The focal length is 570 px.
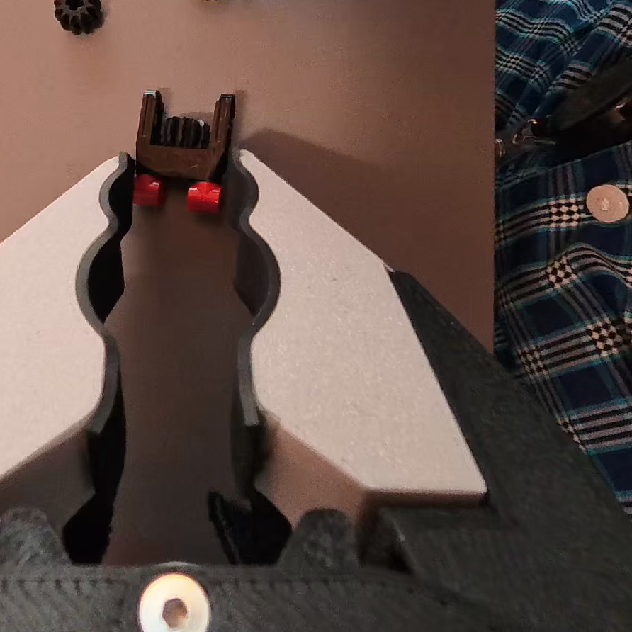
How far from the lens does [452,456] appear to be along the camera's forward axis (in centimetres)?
7.5

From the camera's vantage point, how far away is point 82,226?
0.10 m

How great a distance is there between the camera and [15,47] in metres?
0.14

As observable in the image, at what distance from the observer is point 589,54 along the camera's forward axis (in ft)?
0.65

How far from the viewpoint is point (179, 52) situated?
0.487 feet

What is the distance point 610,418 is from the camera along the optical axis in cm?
17.4

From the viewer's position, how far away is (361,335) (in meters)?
0.09
